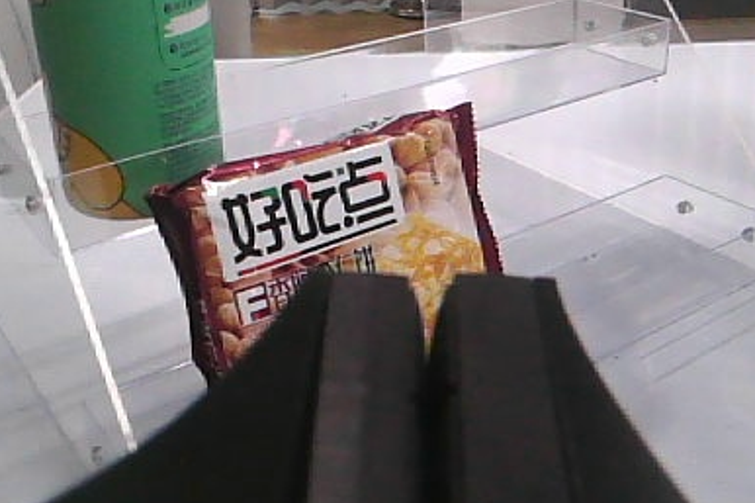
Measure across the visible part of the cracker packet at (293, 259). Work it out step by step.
True size ≈ 13.0 cm
Endpoints: (182, 289), (482, 209)
Size in pixels = √((482 - 182)² + (289 - 209)²) = 310 px
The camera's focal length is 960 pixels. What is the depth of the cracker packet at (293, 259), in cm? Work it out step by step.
Distance from the camera = focal length · true size / size in pixels = 960 · 13.0 / 310 = 40.3 cm
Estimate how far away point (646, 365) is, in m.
0.446
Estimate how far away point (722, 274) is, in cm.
52.0
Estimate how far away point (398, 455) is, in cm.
8.2
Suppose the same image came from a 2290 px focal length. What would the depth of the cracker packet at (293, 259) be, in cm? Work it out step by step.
Distance from the camera = focal length · true size / size in pixels = 2290 · 13.0 / 310 = 96.0 cm
